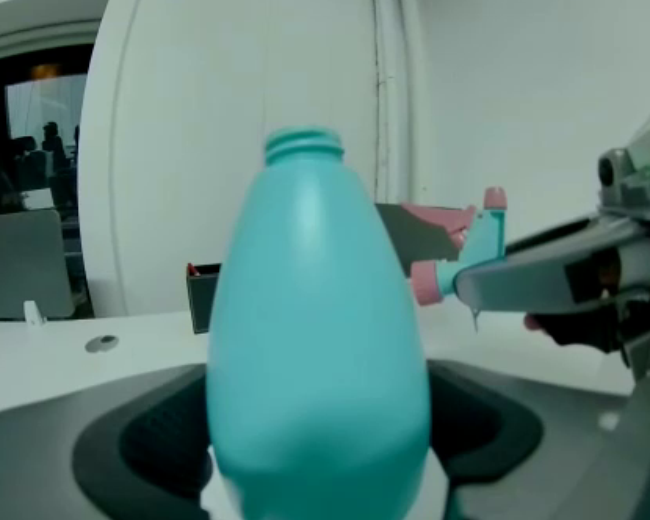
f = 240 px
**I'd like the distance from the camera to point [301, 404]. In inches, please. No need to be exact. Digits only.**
3

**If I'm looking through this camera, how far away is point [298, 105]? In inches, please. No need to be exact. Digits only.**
28

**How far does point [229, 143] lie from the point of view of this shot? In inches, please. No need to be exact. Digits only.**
25

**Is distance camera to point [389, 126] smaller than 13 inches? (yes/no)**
no

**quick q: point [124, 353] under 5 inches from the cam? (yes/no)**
no

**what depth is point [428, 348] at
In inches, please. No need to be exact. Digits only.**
16

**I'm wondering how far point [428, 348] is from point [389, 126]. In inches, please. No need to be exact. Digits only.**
33

